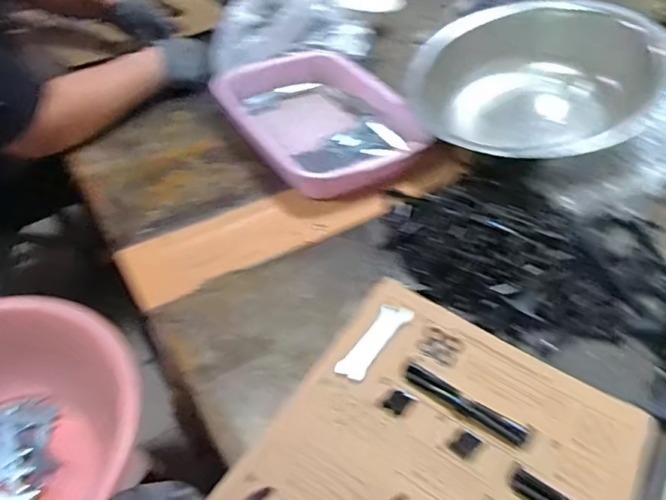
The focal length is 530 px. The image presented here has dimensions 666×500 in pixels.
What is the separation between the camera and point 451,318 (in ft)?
1.97

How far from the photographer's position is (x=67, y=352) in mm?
724

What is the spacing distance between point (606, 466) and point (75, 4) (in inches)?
49.64

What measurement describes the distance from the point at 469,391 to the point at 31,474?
553 millimetres

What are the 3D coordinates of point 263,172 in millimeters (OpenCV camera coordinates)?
(-108, -119, 818)

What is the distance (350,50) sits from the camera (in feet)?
3.18

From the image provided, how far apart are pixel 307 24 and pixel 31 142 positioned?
0.49 metres

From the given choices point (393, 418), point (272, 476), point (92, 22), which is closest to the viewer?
point (272, 476)

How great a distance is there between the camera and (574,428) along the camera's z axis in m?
0.51

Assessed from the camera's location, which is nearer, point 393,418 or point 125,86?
point 393,418

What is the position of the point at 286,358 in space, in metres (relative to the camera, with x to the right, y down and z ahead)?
(-0.051, 0.118, 0.576)

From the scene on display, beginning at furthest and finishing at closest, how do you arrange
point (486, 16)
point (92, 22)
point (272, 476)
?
point (92, 22)
point (486, 16)
point (272, 476)

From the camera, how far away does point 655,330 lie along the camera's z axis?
2.010 ft

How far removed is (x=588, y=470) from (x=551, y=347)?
0.15 meters

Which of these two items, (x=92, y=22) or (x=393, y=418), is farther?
(x=92, y=22)

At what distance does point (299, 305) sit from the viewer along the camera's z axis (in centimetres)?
62.6

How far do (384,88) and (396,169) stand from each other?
0.954 feet

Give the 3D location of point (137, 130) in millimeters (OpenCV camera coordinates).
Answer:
(-323, -197, 869)

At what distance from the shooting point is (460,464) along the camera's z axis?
0.49 metres

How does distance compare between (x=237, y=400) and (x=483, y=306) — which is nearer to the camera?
(x=237, y=400)

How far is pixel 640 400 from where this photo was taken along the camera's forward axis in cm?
57.2

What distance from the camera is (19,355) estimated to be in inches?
27.48

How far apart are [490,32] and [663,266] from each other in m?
0.42
